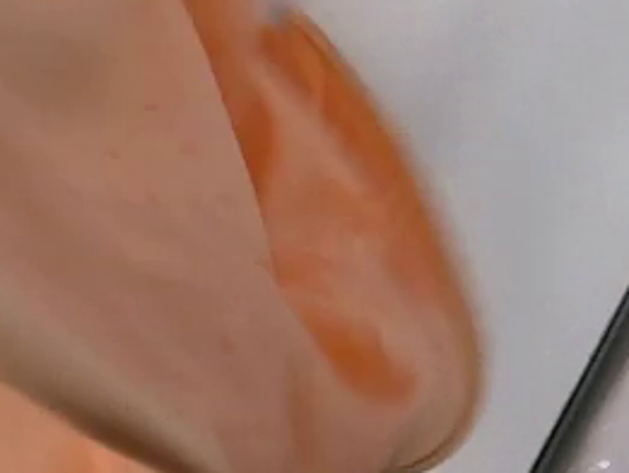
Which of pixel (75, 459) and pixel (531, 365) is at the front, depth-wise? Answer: pixel (75, 459)
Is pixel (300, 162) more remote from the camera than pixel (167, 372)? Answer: Yes
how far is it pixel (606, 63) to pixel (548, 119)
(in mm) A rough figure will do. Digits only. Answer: 23
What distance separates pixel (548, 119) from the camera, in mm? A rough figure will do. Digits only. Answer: 257
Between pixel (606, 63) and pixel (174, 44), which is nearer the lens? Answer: pixel (174, 44)
